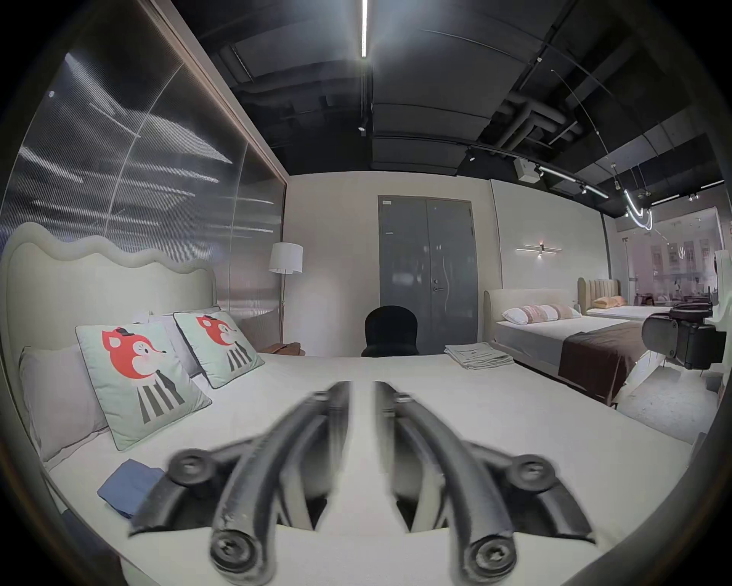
Q: Give me the depth of the spot at column 485, row 156. [feet] Just the number.
A: 9.7
Q: For this image, determine the depth of the spot at column 427, row 341. [feet] Just the number.
A: 9.5
Q: Say how far the spot at column 497, row 170 is from the spot at column 300, row 212. [feet] Just the number.
A: 11.0
Q: Looking at this photo, what's the depth of the spot at column 181, row 331? [feet] Just the number.
A: 2.5
Q: farther from camera: the spot at column 476, row 126 or the spot at column 497, row 170?
A: spot at column 497, row 170
Q: Can you tell how far the spot at column 365, row 178 is from the camera? [feet] Just the number.
A: 9.5
Q: What depth does the camera see the spot at column 300, row 212 at? [feet] Just the number.
A: 9.5
Q: How far from the spot at column 365, row 178 is the spot at column 485, row 156? [feet] Just the number.
A: 7.3
